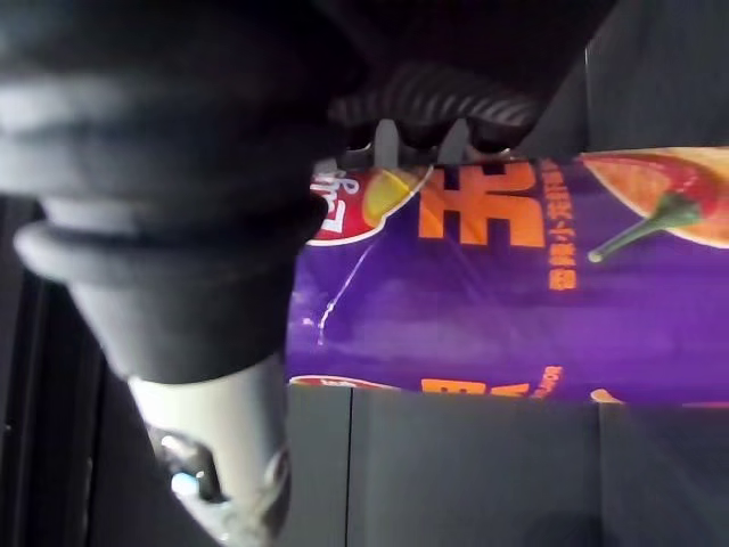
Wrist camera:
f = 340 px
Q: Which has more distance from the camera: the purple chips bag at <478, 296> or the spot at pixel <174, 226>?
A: The purple chips bag at <478, 296>.
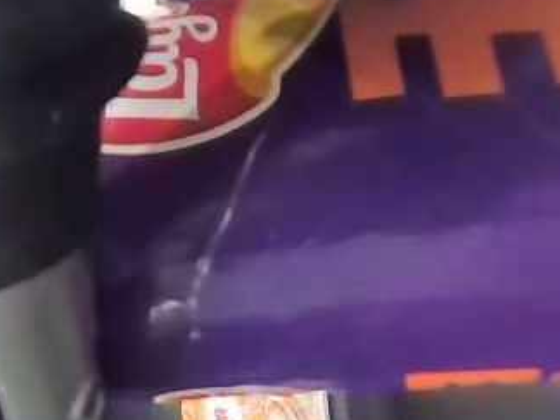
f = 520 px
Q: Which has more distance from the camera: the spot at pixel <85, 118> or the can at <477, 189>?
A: The can at <477, 189>.
